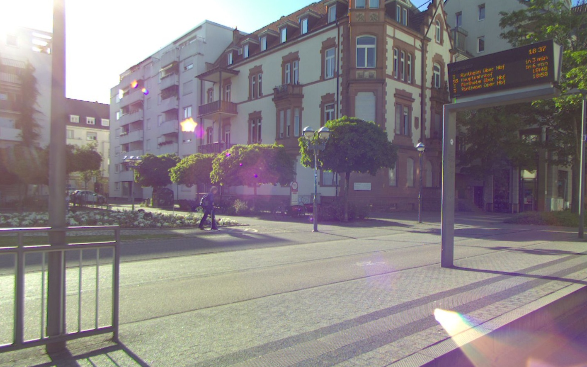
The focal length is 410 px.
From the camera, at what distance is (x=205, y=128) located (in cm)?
4482

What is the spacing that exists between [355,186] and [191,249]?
20440mm

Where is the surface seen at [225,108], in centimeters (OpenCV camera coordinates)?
(-650, -685, 3918)

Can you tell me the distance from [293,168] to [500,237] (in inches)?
640

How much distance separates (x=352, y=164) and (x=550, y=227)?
872 centimetres

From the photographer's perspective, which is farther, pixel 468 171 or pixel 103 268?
pixel 468 171

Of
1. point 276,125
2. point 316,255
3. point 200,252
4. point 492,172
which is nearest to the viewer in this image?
point 316,255

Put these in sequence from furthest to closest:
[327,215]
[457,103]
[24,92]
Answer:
[24,92], [327,215], [457,103]

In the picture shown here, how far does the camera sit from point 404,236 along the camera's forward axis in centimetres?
1350

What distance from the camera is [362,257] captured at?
8.43 metres

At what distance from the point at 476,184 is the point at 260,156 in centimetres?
2320

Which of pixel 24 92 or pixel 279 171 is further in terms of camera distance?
pixel 24 92

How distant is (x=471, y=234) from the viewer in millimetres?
14104

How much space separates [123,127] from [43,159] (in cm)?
3870

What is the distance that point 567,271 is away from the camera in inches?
255

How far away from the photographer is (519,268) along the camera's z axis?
22.6 feet

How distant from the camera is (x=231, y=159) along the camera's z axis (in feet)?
84.4

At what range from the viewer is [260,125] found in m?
37.1

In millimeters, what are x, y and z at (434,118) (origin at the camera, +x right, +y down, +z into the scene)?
(11348, -5047, 33596)

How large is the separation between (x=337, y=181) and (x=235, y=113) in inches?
577

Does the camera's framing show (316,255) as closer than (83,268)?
No

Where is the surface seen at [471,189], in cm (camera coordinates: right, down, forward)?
(1481, 52, 3459)

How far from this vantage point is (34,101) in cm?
4479
